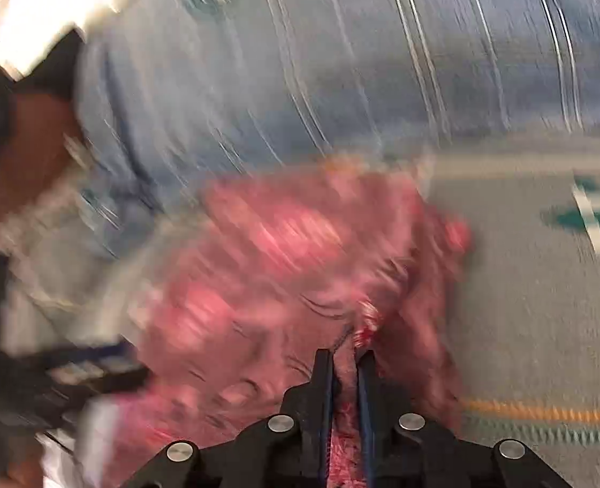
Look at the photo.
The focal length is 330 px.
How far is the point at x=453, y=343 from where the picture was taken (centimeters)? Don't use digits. fourteen centimetres
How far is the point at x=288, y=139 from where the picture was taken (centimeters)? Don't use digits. forty-one centimetres
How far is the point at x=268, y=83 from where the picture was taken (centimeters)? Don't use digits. thirty-eight centimetres
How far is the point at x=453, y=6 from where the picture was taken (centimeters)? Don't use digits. twenty-seven centimetres
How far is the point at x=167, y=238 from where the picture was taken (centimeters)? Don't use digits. forty-five centimetres
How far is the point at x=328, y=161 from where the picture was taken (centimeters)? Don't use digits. thirty-eight centimetres
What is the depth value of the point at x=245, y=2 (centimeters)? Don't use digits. thirty-five centimetres
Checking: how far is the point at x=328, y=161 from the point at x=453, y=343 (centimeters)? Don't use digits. twenty-eight centimetres
